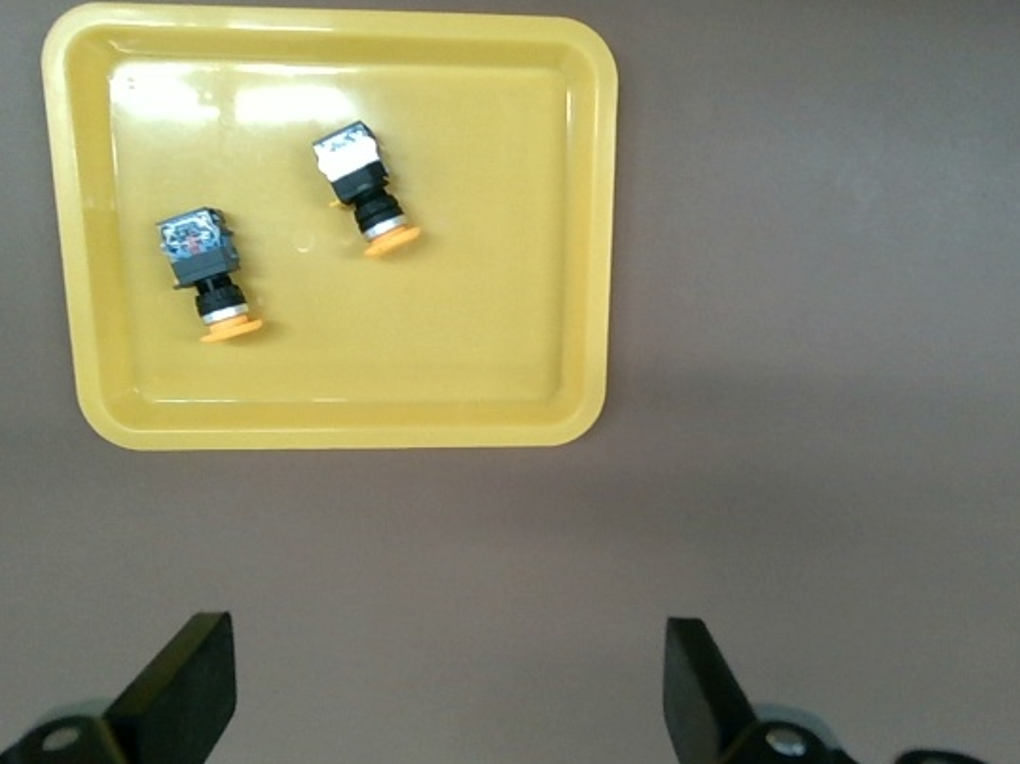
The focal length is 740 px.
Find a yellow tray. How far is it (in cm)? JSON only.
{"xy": [520, 291], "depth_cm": 49.0}
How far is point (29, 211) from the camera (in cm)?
45.5
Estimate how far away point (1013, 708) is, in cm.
58.5
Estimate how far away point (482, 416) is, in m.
0.493
